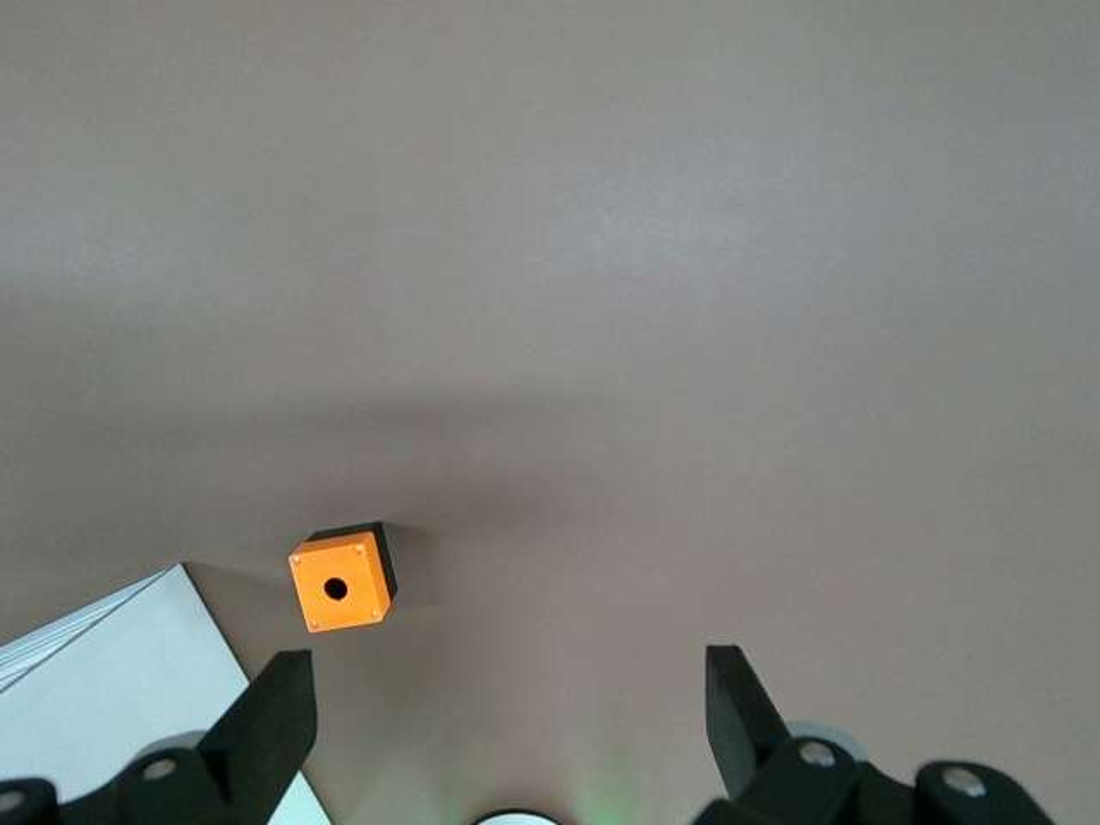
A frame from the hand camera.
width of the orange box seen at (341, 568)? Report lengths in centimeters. Probably around 8.9cm.
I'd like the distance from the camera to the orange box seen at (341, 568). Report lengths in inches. 24.0in or so.
